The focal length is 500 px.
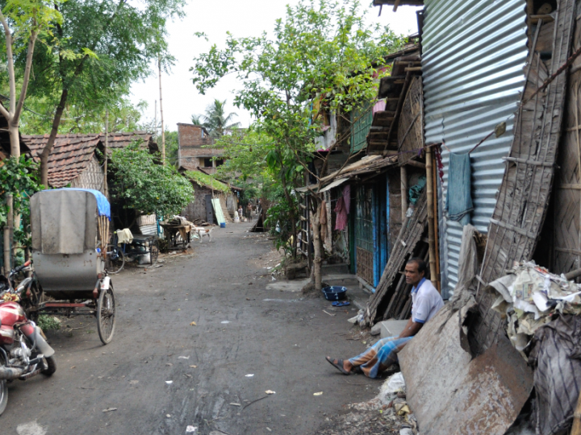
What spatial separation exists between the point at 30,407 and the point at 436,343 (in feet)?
13.9

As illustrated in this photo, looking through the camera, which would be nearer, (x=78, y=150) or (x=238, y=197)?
(x=78, y=150)

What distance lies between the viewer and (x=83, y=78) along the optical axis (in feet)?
38.0

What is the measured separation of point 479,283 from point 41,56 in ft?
36.9

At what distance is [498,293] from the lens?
3.52 meters

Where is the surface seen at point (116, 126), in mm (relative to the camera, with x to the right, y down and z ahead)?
(-9415, -4953, 26525)

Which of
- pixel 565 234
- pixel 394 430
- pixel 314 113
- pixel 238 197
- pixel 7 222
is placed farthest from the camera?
pixel 238 197

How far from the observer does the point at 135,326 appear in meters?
8.66

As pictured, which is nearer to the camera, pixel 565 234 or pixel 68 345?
pixel 565 234

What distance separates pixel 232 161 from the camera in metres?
27.7

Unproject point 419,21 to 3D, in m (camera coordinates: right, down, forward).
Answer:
(1.95, -2.99, 7.63)

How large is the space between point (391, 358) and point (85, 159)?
39.6 ft

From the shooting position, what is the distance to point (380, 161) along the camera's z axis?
890 centimetres

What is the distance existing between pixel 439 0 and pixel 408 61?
3.03 ft

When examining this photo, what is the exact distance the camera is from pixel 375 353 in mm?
5874

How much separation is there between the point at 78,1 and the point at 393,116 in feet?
26.8

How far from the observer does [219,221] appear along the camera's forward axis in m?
38.0

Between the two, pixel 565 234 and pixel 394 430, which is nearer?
pixel 565 234

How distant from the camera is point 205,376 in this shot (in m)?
6.01

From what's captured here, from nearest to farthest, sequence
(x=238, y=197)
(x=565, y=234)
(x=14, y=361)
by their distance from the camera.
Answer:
(x=565, y=234) < (x=14, y=361) < (x=238, y=197)

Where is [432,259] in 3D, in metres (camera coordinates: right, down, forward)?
(1.98, 0.59, 6.97)

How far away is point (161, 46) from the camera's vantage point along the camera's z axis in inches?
501

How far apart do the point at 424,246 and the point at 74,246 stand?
5.19 m
